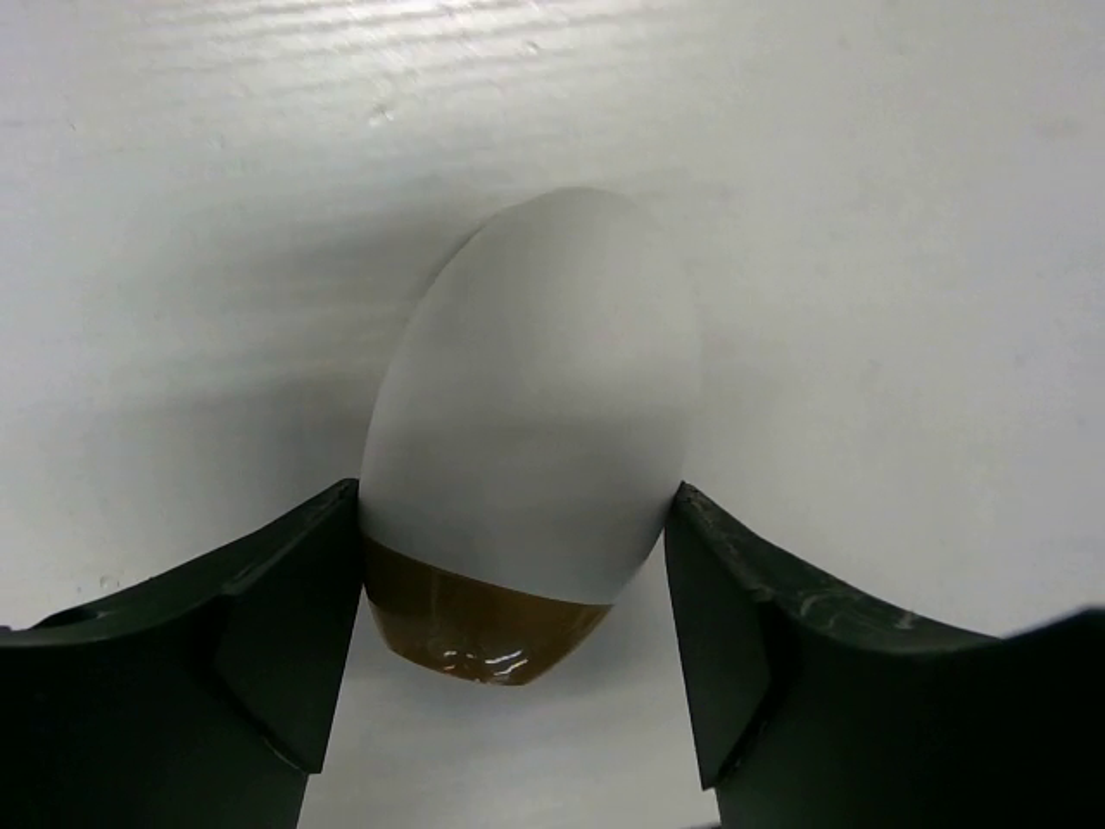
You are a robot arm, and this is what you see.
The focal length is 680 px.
Prompt: How wide is the white egg-shaped makeup sponge, for grasping purposes? Round it.
Response: 6 centimetres

Prompt: How far from the camera would you say the white egg-shaped makeup sponge is? Round it.
Response: 13 centimetres

